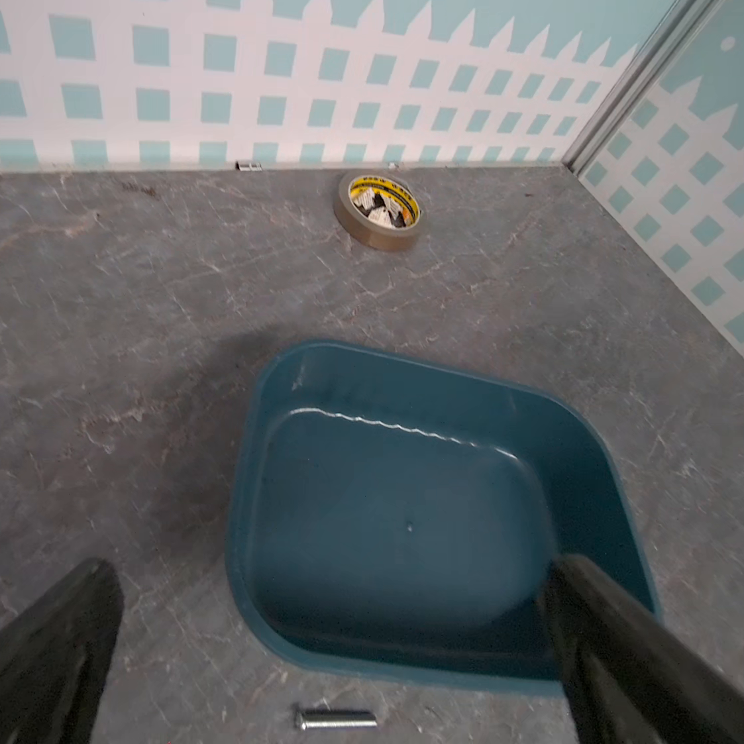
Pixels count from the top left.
The left/right displacement of the dark teal storage box at (419, 477) relative to the tool tip is 6.8 centimeters right.
From where the picture was taken, the dark teal storage box at (419, 477) is about 31.6 centimeters away.
